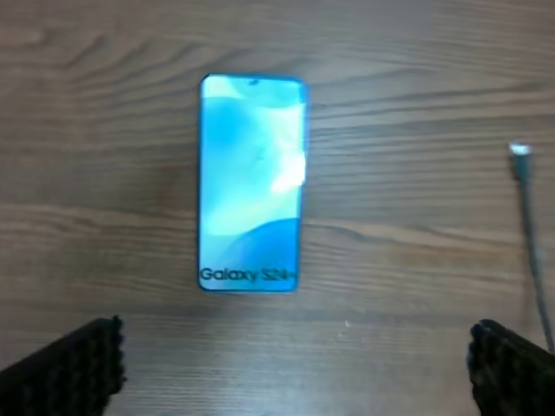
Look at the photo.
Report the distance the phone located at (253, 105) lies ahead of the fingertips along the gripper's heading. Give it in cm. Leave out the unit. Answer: 20
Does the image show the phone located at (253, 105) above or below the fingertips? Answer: above
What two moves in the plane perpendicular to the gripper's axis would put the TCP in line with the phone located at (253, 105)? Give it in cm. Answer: 2 to the left and 2 up
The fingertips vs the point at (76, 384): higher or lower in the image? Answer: higher
